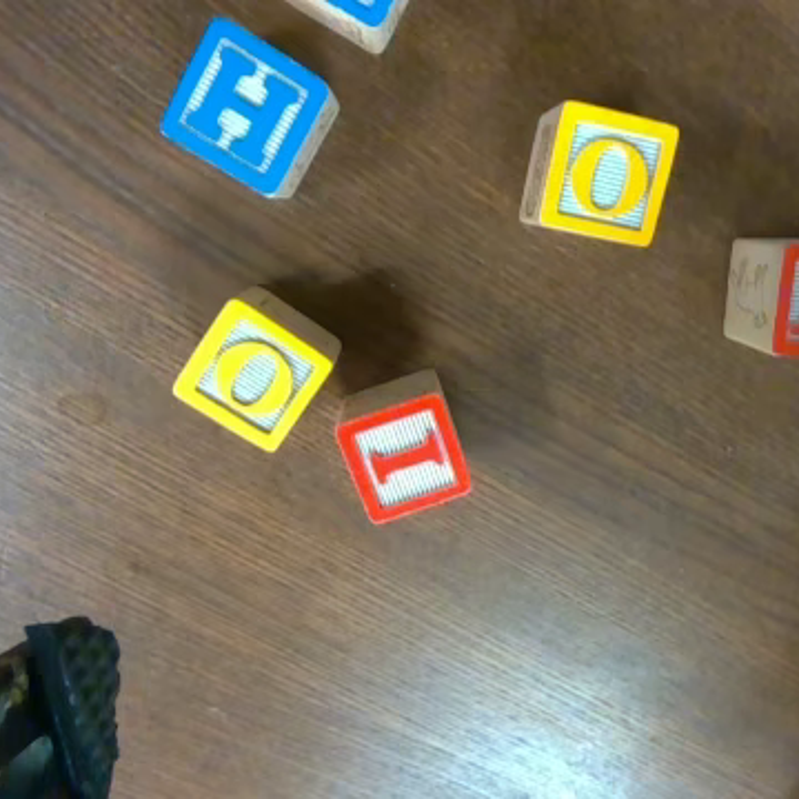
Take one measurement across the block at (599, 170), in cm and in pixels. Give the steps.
Real span ~ 3.0 cm
Endpoints: (585, 234), (613, 111)
Span in the image = sqrt((613 - 585)**2 + (234 - 111)**2) = 126 px
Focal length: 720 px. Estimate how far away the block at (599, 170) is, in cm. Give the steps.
Depth = focal length * real span / span in the image = 720 * 3.0 / 126 = 17.1 cm
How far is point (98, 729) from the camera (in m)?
0.093
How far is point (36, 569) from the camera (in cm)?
22.2
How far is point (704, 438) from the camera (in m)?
0.231
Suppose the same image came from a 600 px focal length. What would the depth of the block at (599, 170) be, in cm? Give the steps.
Depth = focal length * real span / span in the image = 600 * 3.0 / 126 = 14.3 cm
